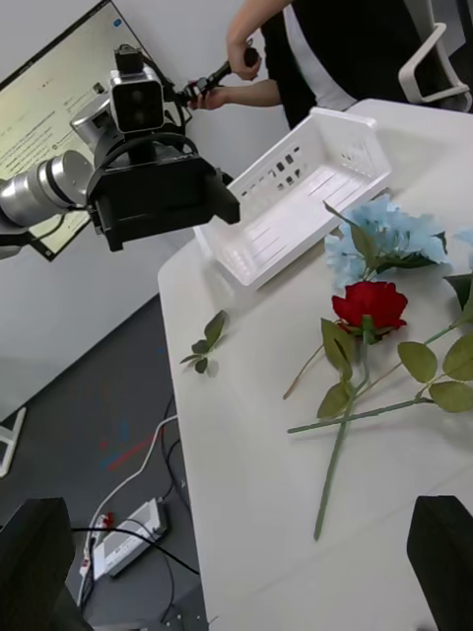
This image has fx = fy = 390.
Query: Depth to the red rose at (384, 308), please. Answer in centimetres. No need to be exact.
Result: 47
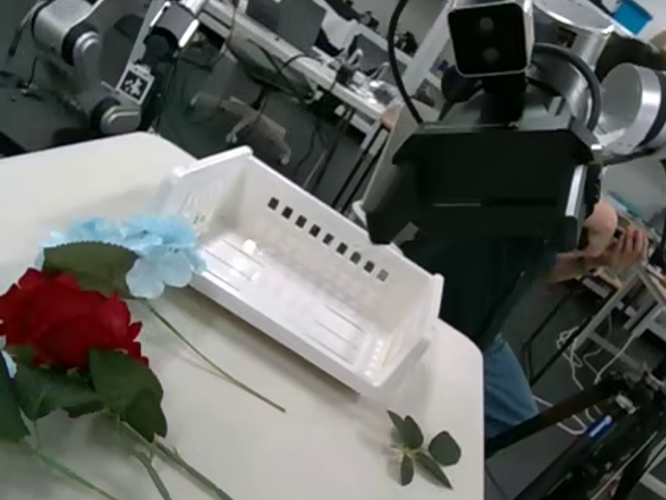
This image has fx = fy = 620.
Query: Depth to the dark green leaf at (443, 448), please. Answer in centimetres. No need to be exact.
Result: 79
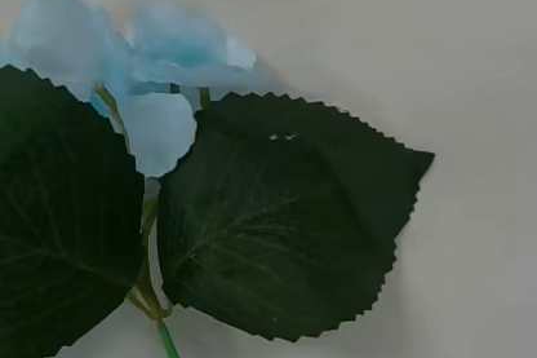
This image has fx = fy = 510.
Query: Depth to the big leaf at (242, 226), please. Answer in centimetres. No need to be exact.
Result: 16
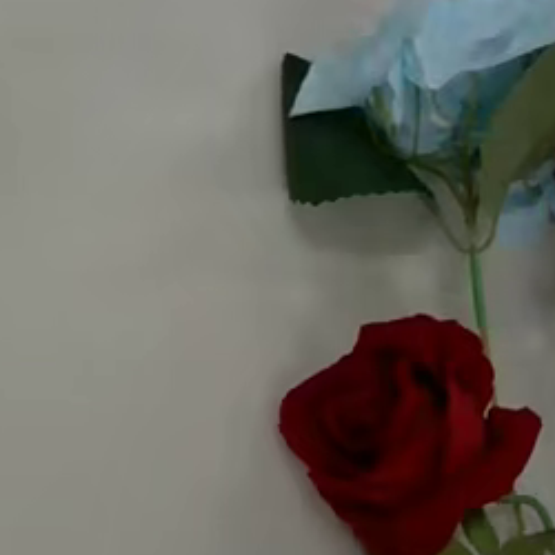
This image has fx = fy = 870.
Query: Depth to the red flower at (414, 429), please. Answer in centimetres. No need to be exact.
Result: 31
